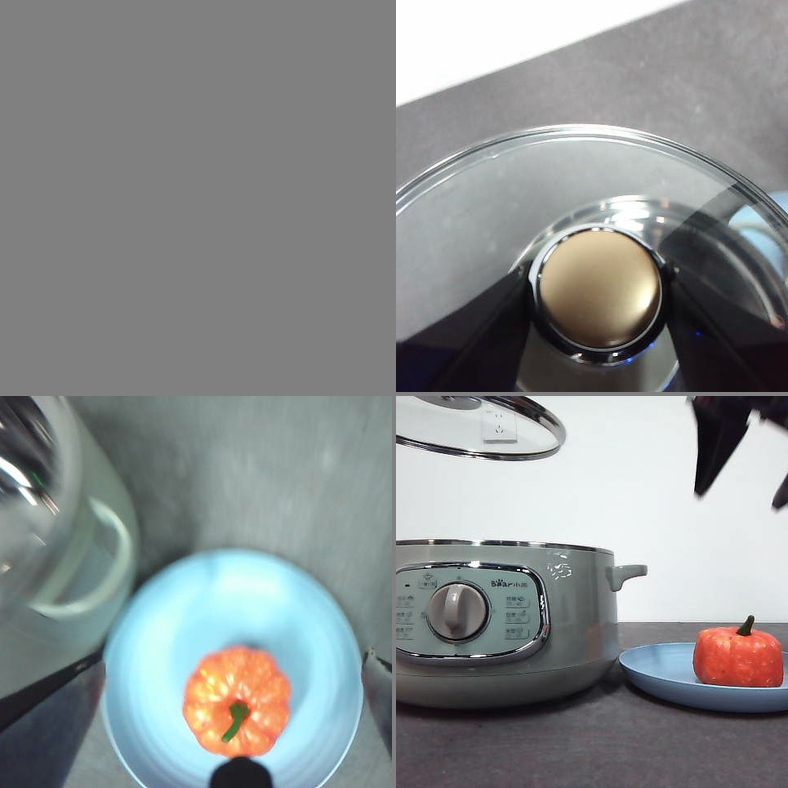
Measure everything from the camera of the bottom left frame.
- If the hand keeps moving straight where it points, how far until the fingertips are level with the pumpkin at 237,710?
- ~8.0 cm.
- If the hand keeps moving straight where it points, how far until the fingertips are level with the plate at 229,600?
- ~18.0 cm.
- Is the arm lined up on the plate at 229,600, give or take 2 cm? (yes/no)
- No.
